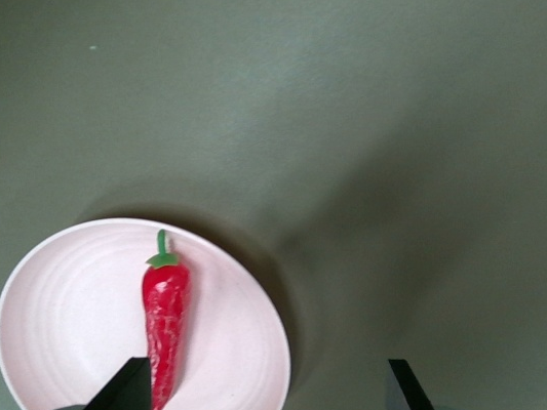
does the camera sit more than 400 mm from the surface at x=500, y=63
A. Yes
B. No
B
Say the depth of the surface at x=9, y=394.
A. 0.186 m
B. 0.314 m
B
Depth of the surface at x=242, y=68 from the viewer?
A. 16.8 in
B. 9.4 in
B
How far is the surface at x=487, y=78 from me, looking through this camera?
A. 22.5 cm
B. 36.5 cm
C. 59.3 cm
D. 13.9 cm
A
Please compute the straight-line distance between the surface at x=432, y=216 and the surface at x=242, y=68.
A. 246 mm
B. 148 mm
B
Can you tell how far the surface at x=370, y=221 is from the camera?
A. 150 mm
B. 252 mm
B
